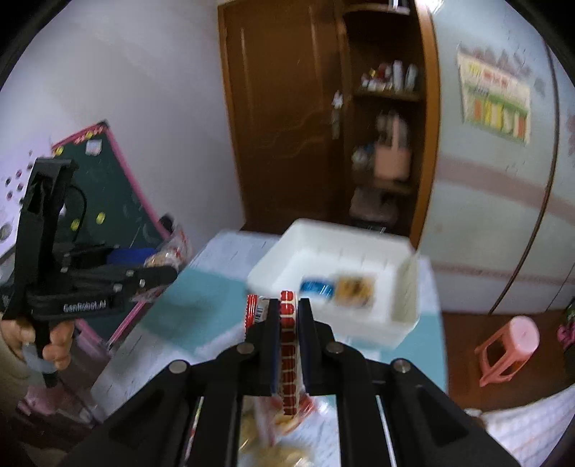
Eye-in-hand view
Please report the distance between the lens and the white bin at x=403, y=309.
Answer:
Somewhere near 15.4 in.
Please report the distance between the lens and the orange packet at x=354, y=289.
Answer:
Somewhere near 16.5 in.
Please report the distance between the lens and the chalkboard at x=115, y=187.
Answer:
Somewhere near 23.6 in.
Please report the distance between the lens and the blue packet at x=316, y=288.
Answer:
Somewhere near 18.4 in.
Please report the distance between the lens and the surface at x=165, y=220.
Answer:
Somewhere near 30.5 in.
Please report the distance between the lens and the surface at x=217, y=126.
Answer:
Somewhere near 52.8 in.
